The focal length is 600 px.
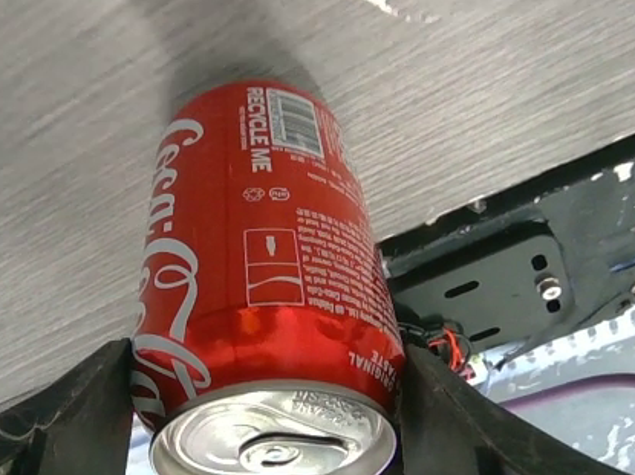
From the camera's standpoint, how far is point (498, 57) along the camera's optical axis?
21.3cm

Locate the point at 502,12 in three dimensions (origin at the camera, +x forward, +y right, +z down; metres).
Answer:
(0.203, 0.059, -0.072)

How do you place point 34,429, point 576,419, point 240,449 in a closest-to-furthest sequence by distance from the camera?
point 34,429
point 240,449
point 576,419

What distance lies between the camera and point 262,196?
14.7cm

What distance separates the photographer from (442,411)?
4.02 inches

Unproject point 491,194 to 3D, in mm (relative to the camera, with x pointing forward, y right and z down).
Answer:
(254, 71, -17)

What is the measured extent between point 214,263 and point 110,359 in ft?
0.100

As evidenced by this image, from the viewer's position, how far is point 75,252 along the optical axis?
0.248 meters

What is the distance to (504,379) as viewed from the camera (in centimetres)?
34.5

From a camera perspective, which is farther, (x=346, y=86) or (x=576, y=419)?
(x=576, y=419)

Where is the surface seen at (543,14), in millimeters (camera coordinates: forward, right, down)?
(205, 73, -72)

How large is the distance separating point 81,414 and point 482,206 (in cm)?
20.5

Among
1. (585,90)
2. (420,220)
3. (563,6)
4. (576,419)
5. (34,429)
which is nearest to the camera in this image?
(34,429)

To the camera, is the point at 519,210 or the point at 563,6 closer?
the point at 563,6

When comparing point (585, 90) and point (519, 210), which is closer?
point (585, 90)

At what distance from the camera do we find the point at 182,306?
127mm

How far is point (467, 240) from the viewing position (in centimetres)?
27.2

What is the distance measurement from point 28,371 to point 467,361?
0.760ft

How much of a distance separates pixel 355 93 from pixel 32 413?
15.8cm

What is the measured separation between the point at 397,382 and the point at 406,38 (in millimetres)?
121

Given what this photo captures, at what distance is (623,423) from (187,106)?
0.365 meters

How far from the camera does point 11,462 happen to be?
0.232ft

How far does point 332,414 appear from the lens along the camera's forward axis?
0.122 meters
